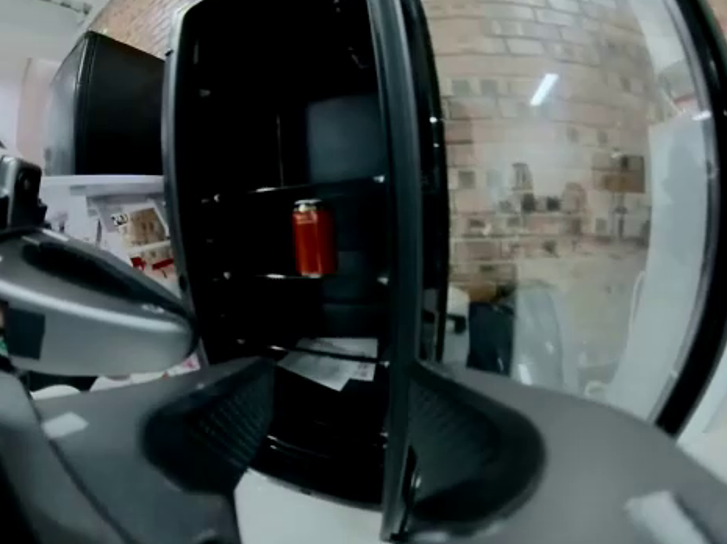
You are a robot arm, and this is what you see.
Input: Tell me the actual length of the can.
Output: about 0.113 m
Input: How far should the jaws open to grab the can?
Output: about 0.061 m
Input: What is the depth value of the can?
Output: about 0.343 m
